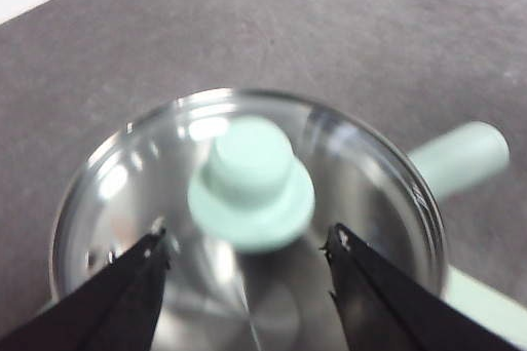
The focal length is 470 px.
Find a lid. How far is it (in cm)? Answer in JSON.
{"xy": [239, 312], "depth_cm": 21.4}
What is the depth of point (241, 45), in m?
0.539
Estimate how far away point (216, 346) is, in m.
0.206
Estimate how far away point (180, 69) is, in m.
0.508
